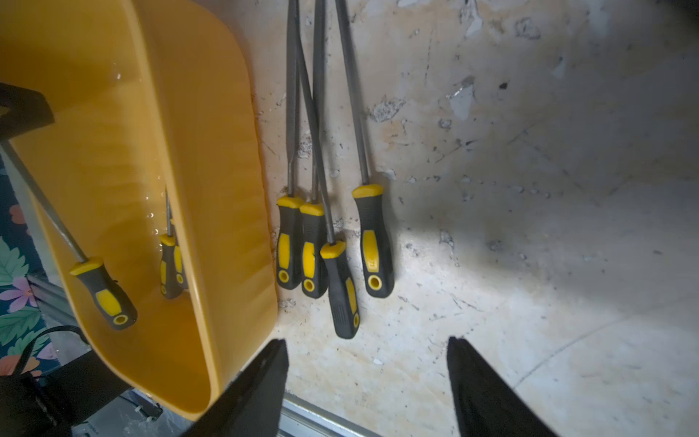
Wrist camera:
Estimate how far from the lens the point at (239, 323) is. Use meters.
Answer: About 0.145m
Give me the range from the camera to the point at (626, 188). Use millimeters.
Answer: About 99mm
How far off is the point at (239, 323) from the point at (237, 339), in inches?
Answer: About 0.3in
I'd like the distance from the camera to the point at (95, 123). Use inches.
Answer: About 7.3in
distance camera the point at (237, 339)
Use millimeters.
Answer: About 144mm
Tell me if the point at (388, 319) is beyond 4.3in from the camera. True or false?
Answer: True
